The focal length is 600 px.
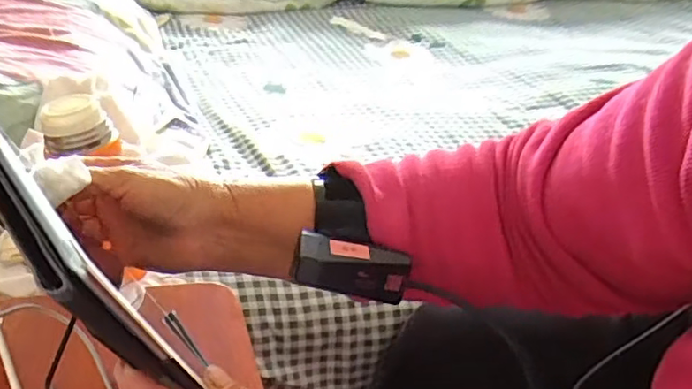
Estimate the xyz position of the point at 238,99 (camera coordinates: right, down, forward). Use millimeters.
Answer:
(-181, -156, 992)

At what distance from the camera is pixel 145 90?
0.883 metres

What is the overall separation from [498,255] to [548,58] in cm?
99.7

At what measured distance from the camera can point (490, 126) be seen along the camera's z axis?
102.3 cm

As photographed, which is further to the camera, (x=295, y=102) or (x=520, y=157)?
(x=295, y=102)

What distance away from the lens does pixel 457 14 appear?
57.20 inches

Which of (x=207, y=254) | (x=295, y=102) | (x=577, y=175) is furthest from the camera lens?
(x=295, y=102)

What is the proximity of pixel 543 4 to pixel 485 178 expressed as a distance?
1253 mm

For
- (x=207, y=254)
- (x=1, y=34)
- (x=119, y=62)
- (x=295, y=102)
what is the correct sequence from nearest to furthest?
(x=207, y=254)
(x=1, y=34)
(x=119, y=62)
(x=295, y=102)

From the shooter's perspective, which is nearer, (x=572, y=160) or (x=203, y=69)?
(x=572, y=160)

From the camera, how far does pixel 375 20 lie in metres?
1.358

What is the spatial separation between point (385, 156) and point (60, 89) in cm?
44.7

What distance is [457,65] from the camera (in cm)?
124.9

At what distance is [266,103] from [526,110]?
430mm

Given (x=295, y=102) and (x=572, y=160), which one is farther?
(x=295, y=102)

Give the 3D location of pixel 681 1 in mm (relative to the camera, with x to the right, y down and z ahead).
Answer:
(768, -449, 1664)

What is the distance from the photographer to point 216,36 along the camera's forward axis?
120.4cm

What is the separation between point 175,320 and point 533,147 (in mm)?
289

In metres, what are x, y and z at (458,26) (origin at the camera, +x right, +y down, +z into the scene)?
(0.223, -0.352, 1.391)

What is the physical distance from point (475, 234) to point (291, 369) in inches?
11.97

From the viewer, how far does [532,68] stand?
4.081 feet

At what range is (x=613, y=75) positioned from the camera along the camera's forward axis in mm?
1231

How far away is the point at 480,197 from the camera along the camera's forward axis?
394 mm
